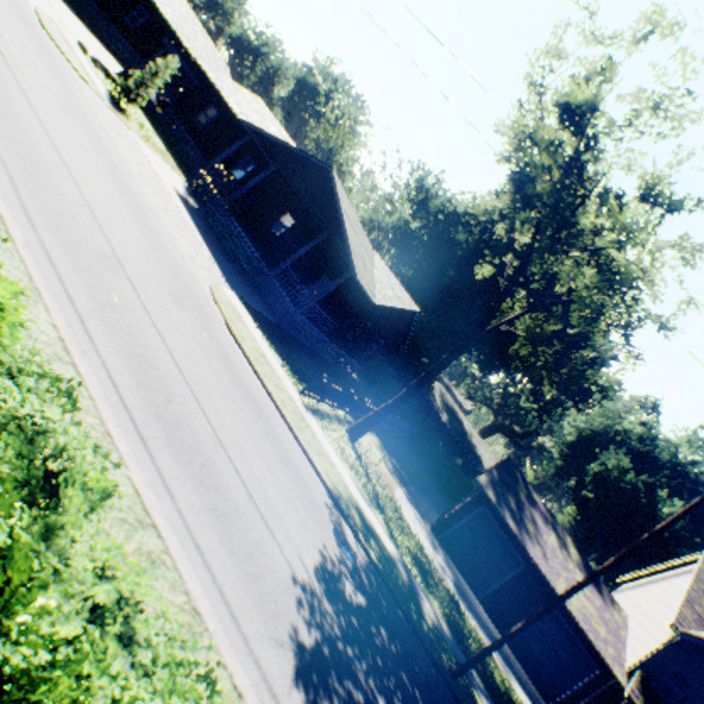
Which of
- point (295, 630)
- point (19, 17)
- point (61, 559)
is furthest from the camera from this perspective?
point (19, 17)

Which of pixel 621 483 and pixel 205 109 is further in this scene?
pixel 621 483

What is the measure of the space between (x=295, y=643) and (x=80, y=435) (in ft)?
20.7

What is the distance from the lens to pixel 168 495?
836 centimetres

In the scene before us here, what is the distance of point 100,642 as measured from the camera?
326 centimetres

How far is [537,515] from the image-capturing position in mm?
29415

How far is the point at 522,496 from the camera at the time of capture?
29.6 m

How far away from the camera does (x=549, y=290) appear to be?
48.6 meters

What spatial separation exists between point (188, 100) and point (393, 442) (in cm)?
2731

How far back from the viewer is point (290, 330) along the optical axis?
28.1 metres

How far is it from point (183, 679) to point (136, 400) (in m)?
6.51

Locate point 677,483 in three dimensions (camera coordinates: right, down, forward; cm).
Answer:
(3841, 1535, 6203)

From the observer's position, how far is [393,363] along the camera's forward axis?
2164 inches

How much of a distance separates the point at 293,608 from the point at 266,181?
29.5 metres

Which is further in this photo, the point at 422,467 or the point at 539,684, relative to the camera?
the point at 422,467

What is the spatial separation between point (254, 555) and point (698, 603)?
26.6 meters

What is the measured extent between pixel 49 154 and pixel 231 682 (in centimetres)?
1236

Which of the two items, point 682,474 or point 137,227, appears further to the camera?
point 682,474

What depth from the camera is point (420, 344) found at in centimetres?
5435

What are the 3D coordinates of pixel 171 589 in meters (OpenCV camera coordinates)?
(-2.18, 2.90, 6.83)

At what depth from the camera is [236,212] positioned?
3252 centimetres

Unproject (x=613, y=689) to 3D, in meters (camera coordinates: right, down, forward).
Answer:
(12.07, 15.48, 24.63)

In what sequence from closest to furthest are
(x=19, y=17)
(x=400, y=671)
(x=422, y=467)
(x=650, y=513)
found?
(x=400, y=671) → (x=19, y=17) → (x=422, y=467) → (x=650, y=513)
